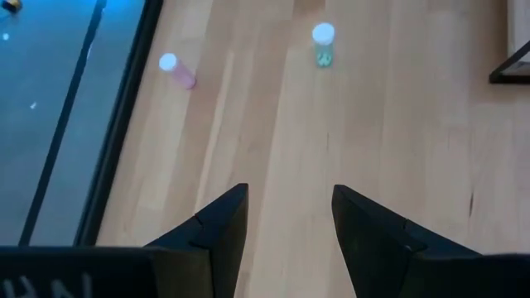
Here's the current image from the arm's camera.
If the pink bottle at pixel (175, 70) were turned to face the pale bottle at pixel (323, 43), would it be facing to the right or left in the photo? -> Right.
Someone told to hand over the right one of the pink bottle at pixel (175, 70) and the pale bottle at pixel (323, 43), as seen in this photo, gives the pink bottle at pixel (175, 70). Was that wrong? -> Yes.
